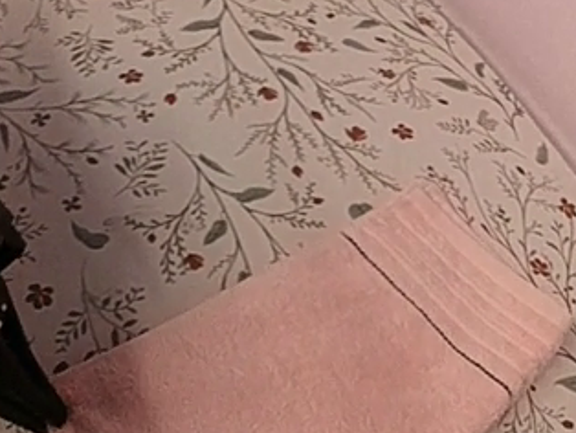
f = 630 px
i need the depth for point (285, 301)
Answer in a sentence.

The distance between the camera and point (285, 301) comes out to 34.6 centimeters.

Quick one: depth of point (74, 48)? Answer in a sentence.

Seen from the camera, point (74, 48) lies at a depth of 47.1 centimeters.

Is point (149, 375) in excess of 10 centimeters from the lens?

yes

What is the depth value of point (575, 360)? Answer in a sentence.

In this image, the depth of point (575, 360) is roughly 37.9 centimeters.

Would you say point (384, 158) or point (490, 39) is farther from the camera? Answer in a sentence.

Of point (384, 158) and point (490, 39), the one with the larger depth is point (490, 39).

